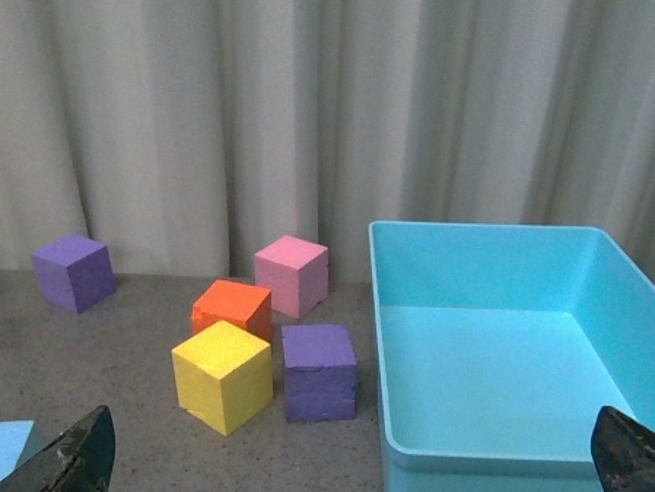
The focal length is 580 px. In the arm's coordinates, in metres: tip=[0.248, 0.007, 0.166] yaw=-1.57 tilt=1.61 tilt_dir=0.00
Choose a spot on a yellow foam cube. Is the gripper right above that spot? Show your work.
Yellow foam cube: at (223, 371)
Going straight down, the gripper lands: below the image
Error right in the image: about -0.068 m
Error up in the image: about 0.291 m
Image right, in the arm's axes = (cos(yaw), sin(yaw)) = (cos(-1.57), sin(-1.57)) = (0.001, -1.000)
Image up, in the arm's axes = (-sin(yaw), cos(yaw)) = (1.000, 0.001)
Move = error right * image right + error up * image up = -0.068 * (0.001, -1.000) + 0.291 * (1.000, 0.001) = (0.291, 0.068) m
Target = tip + move = (0.248, 0.007) + (0.291, 0.068) = (0.539, 0.075) m
Distance to move = sqrt(0.291^2 + 0.068^2) = 0.299 m
Lined up (within 0.02 m)? 0.299 >= 0.02, so no
